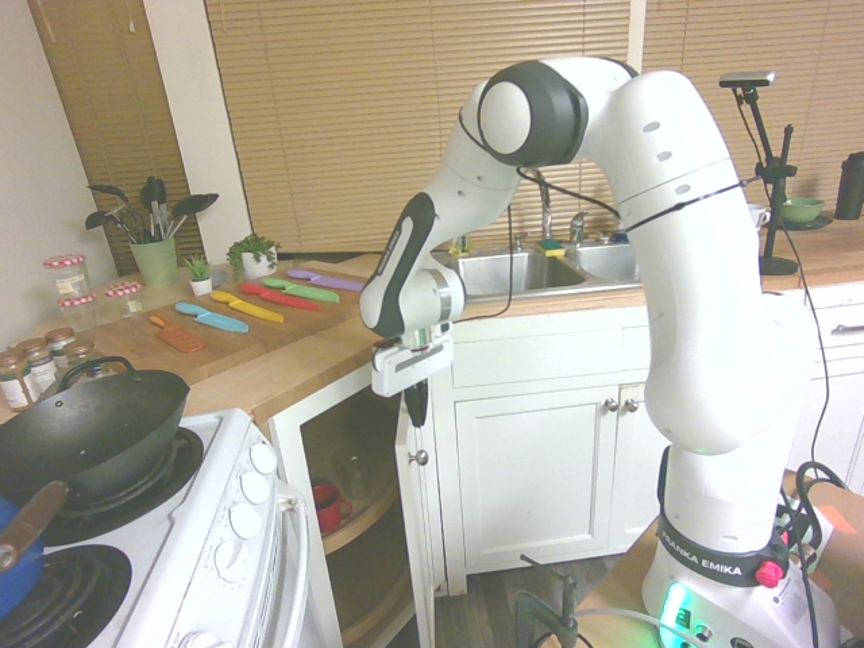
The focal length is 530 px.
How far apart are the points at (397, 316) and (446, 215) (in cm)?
18.4
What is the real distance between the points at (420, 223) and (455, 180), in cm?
7.5
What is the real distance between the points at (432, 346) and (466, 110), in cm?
48.4
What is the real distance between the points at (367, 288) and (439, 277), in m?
0.12
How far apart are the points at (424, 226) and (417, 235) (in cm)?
1.8
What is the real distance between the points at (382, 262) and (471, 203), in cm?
17.3
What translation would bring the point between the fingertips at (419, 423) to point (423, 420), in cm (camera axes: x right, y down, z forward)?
0.8, -0.7, -0.8
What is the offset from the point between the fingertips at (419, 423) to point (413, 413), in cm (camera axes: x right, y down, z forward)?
-1.0, -2.2, -1.7
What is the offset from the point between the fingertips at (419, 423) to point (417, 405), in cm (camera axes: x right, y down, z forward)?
-0.2, -3.9, -2.6
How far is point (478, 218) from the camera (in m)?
0.73
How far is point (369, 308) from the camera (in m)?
0.83
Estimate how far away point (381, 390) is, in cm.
94.6
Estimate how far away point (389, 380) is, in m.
0.95
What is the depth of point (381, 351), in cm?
94.7
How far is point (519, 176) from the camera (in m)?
0.70
